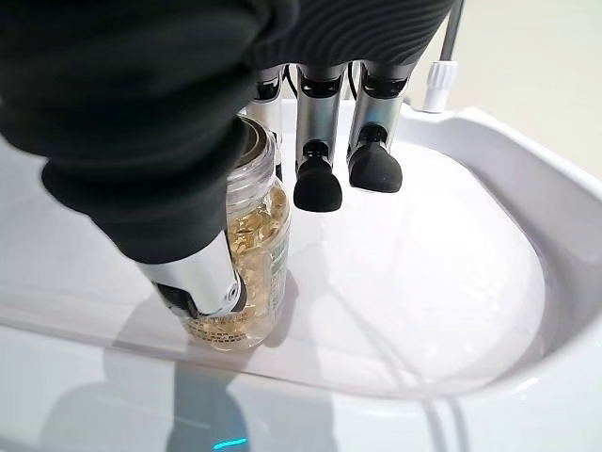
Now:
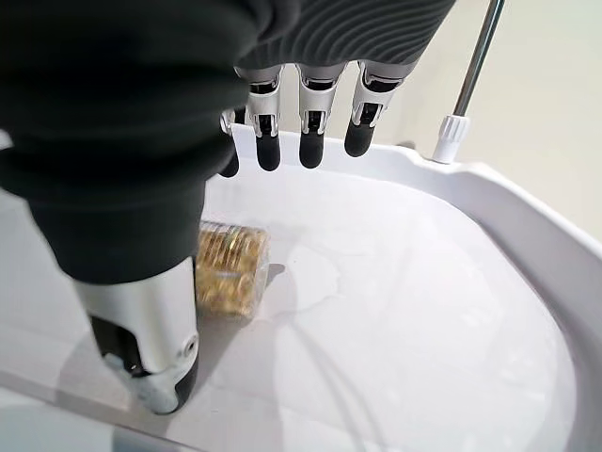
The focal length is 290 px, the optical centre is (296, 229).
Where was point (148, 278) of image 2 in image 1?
on the gripper
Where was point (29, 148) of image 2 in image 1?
on the gripper
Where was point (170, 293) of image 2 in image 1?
on the gripper
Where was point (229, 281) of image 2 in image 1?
moved
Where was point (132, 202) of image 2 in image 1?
on the gripper
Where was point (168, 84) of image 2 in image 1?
on the gripper
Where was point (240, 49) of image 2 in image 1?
on the gripper
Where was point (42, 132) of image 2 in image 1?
on the gripper
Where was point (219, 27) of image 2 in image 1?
on the gripper
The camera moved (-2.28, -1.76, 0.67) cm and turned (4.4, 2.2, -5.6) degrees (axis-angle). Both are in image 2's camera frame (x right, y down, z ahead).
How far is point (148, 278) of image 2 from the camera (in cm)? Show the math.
In image 1: it moves with the camera, so can't triangulate
Depth by eye ≈ 6.2 cm
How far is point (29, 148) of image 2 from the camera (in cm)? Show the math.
In image 1: it moves with the camera, so can't triangulate
Depth by eye ≈ 4.7 cm
